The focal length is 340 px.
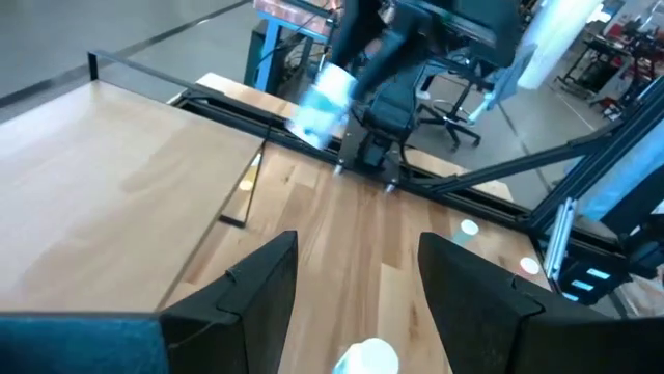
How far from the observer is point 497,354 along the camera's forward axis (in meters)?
0.067

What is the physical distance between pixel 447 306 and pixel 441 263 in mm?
11

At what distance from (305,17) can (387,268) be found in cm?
141.4

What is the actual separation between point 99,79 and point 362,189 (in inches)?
16.77

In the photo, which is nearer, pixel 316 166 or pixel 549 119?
pixel 316 166

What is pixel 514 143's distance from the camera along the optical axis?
3324 millimetres

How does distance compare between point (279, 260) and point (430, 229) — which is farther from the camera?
point (430, 229)

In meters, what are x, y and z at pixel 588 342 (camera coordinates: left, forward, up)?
(-0.036, 0.047, -0.021)

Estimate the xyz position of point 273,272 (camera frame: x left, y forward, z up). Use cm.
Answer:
(1.4, 7.5, -1.8)

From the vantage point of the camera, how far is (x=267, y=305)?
0.227ft

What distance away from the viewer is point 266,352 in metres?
0.071

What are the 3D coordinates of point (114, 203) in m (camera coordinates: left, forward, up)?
(0.170, 0.258, -0.010)

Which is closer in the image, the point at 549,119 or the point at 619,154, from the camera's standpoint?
the point at 619,154

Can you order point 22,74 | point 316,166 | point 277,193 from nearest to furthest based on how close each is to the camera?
1. point 277,193
2. point 316,166
3. point 22,74

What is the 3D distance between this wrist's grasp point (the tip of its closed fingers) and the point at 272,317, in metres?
0.044

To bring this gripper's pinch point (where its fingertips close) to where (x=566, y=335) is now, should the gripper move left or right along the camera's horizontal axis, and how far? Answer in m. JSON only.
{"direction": "right", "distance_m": 0.025}

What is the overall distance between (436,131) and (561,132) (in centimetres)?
199.1

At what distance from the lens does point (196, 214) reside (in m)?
0.275

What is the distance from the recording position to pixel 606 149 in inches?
21.95

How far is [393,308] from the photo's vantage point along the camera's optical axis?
1.478 feet

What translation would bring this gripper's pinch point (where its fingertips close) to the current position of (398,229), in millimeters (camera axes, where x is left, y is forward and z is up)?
(-100, 466, -48)

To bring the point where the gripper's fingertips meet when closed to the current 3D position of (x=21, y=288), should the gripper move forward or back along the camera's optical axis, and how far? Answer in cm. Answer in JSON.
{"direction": "forward", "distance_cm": 8.5}

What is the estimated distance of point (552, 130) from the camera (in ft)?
12.587

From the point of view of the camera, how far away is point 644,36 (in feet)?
13.639

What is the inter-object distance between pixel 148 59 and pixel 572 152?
2.663 m

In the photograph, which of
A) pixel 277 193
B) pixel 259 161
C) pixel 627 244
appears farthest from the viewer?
pixel 627 244

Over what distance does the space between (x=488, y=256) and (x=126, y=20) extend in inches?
130.24
